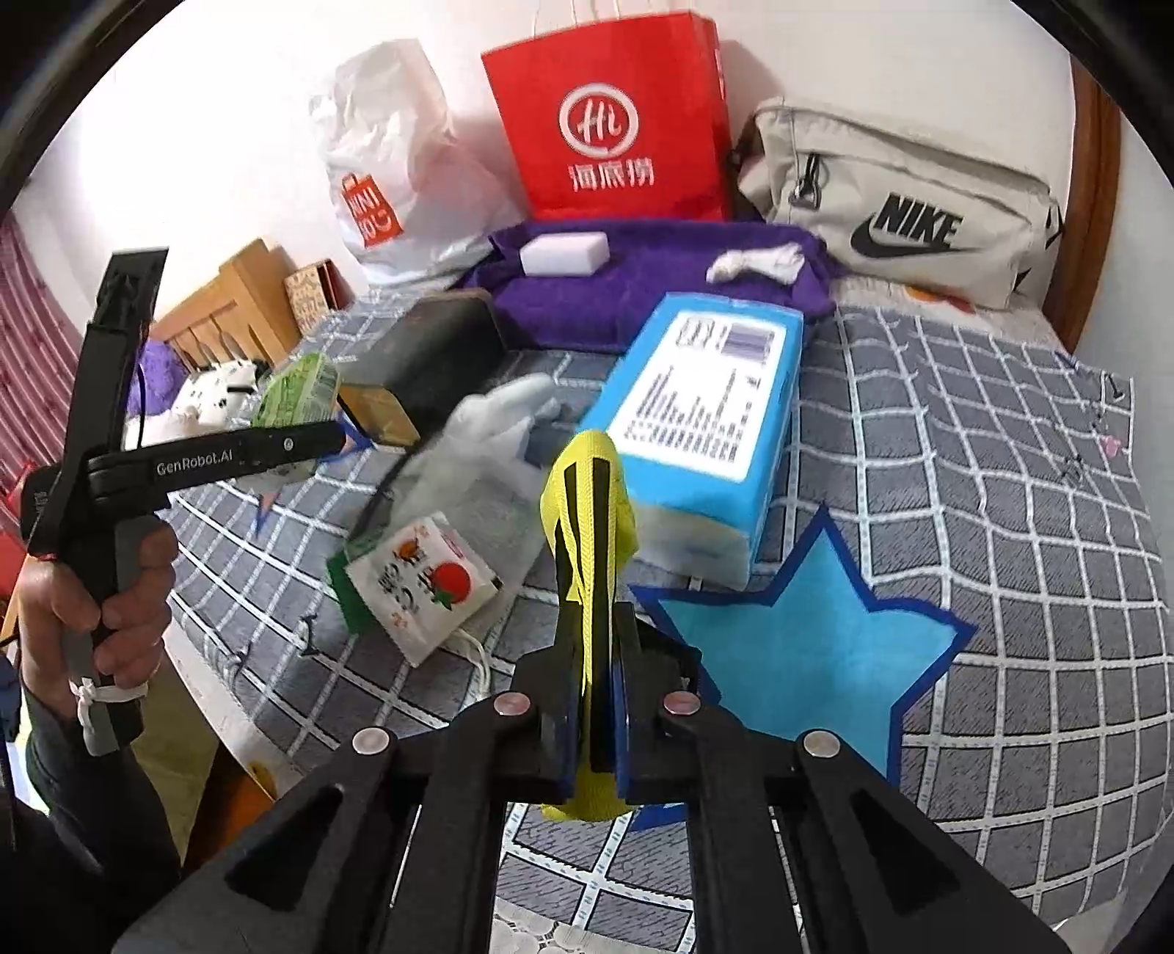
The grey Nike bag at pixel (902, 203) lies at a distance from the blue-and-white pack at pixel (695, 409) of about 34.3 cm.
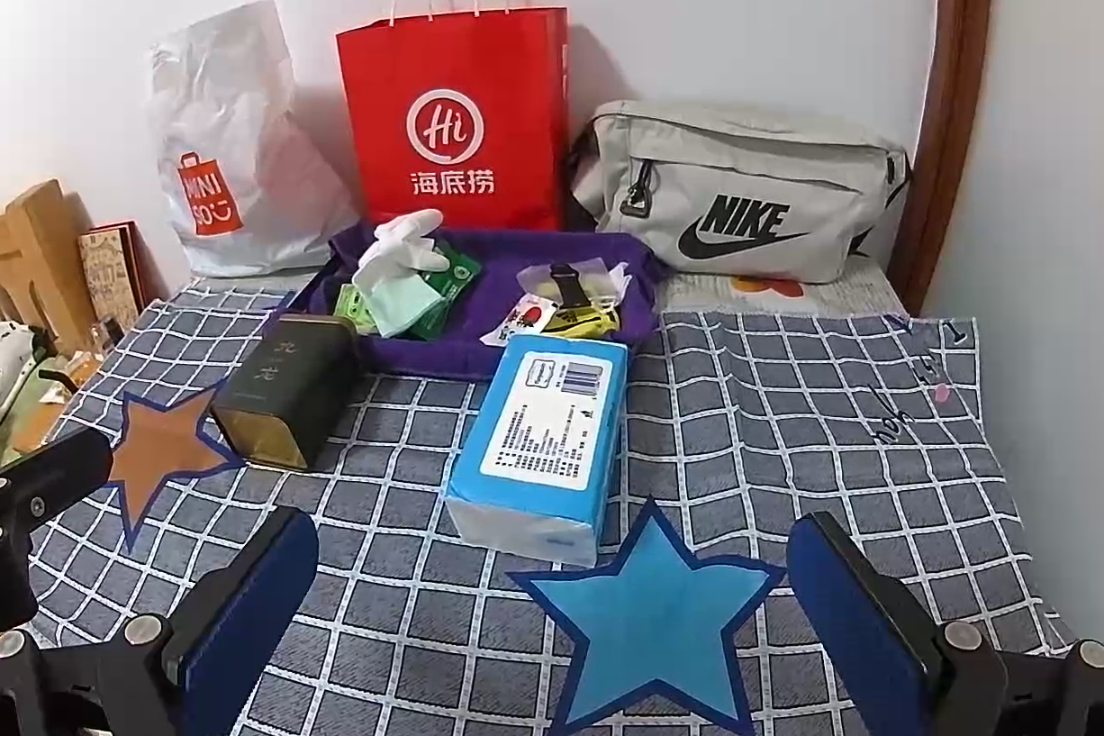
The blue star at pixel (655, 621) lies at a distance from the purple cloth at pixel (504, 250) of about 42.7 cm.
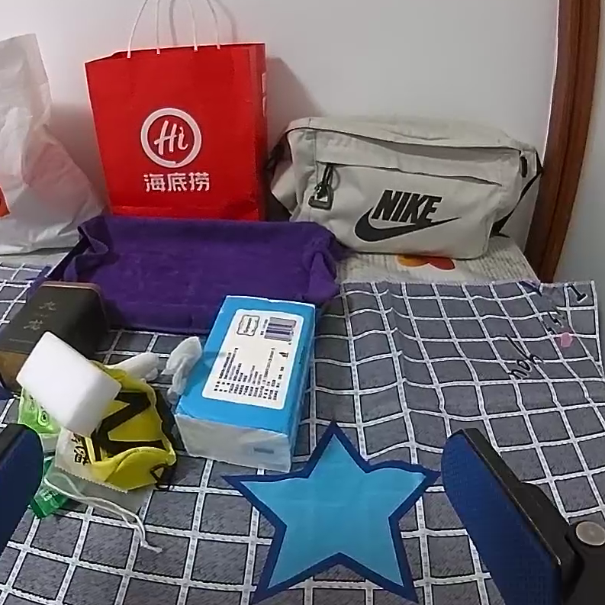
The blue star at pixel (337, 510) lies at a distance from the blue tissue pack at pixel (239, 407) of about 10.9 cm.
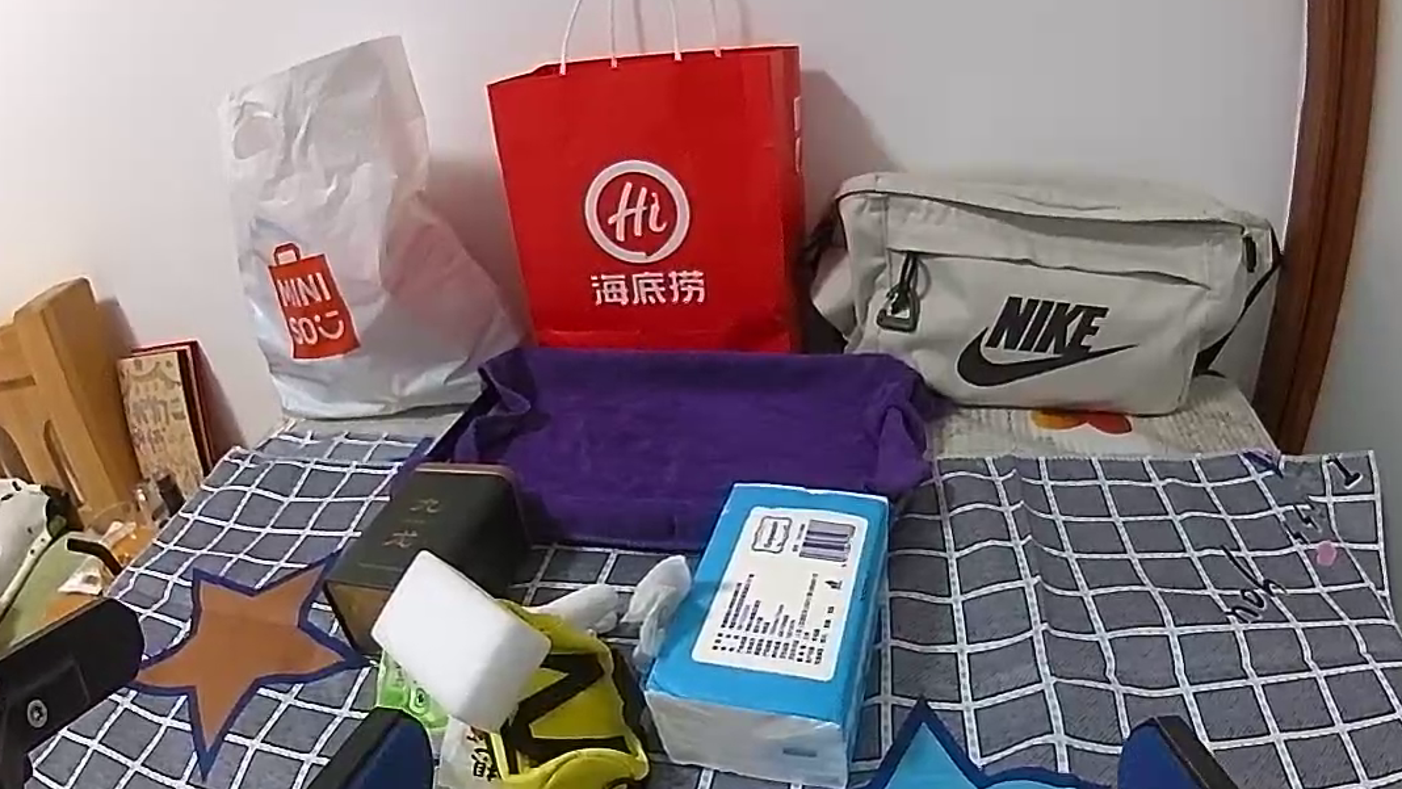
The sponge at pixel (449, 637) lies at a distance from the blue tissue pack at pixel (763, 667) of about 13.7 cm.
